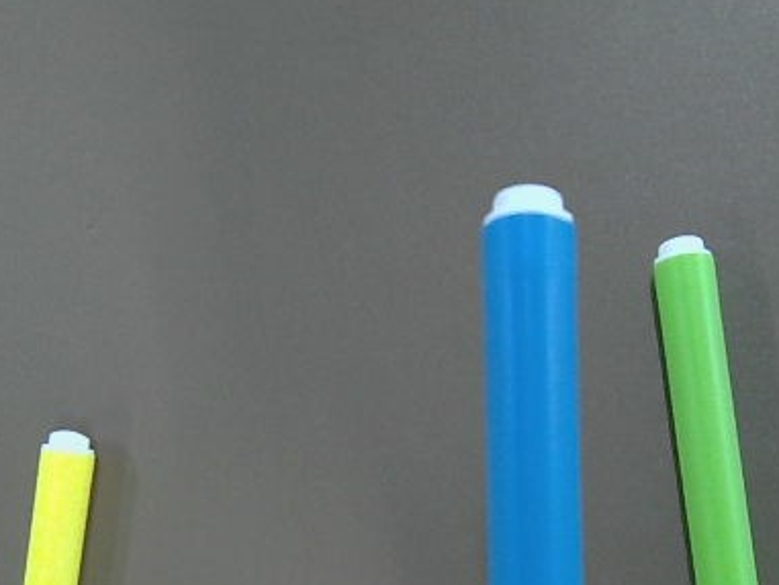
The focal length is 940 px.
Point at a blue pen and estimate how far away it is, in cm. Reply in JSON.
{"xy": [536, 547], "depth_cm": 14.3}
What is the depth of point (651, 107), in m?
0.266
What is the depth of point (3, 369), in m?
0.310
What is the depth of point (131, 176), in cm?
30.4
